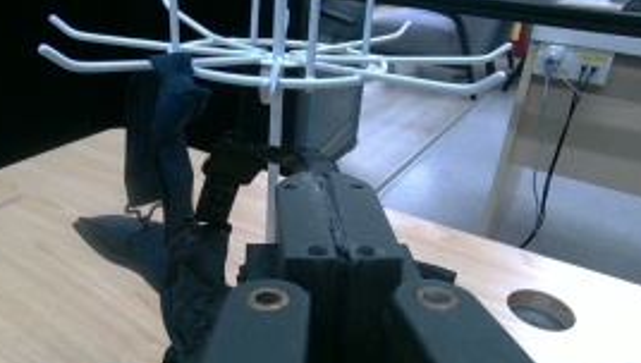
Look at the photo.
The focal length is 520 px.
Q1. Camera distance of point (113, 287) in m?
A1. 0.39

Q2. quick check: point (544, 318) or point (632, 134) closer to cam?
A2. point (544, 318)

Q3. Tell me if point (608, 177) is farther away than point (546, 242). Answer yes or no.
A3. No.

